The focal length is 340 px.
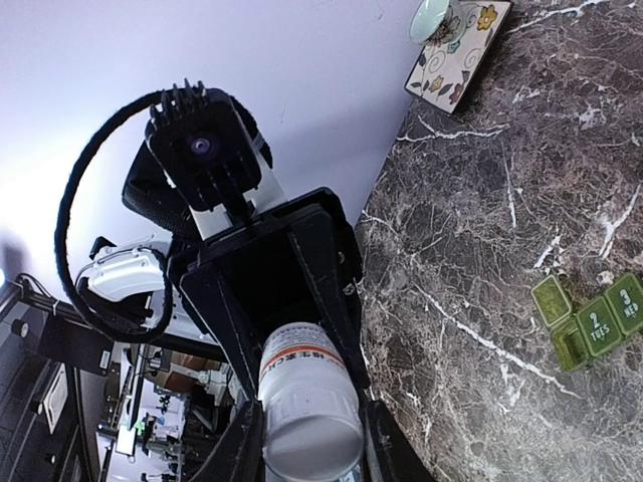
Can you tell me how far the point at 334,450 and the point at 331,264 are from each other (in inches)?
3.17

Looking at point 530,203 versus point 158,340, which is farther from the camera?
point 158,340

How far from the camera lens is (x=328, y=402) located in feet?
0.283

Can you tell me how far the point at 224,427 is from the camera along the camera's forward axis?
3.172 meters

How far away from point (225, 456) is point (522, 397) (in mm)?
295

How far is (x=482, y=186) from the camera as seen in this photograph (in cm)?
38.1

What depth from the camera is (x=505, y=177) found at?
1.145 feet

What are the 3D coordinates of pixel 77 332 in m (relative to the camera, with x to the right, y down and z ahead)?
(-0.644, 0.250, 0.775)

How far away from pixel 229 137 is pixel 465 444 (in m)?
0.351

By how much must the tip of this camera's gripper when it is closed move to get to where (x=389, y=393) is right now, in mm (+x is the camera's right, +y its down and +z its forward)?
(106, 156, 341)

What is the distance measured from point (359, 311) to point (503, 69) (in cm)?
41.0

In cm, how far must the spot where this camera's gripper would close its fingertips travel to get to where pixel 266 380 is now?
2.1

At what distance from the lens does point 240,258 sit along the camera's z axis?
0.538 ft

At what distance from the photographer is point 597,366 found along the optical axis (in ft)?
0.634

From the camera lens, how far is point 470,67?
432mm

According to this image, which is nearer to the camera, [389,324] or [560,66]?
[560,66]

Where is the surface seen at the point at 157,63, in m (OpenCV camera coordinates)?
(-0.294, -0.338, 0.550)

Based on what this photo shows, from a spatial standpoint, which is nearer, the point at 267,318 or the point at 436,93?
the point at 267,318

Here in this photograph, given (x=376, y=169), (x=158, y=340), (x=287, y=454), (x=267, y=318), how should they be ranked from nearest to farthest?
1. (x=287, y=454)
2. (x=267, y=318)
3. (x=376, y=169)
4. (x=158, y=340)

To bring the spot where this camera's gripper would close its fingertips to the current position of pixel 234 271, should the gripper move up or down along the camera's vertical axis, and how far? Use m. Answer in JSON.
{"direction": "up", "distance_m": 0.037}

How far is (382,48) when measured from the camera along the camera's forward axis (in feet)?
1.984

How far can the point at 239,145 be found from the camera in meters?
0.130

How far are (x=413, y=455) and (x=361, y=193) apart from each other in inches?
26.14

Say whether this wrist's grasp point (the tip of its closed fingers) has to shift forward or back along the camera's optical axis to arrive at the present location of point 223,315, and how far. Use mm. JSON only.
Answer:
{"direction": "forward", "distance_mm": 46}

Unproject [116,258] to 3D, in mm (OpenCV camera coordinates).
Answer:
(-240, 20, 376)

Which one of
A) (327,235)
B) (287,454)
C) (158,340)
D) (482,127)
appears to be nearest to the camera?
(287,454)

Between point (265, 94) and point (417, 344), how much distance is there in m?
0.508
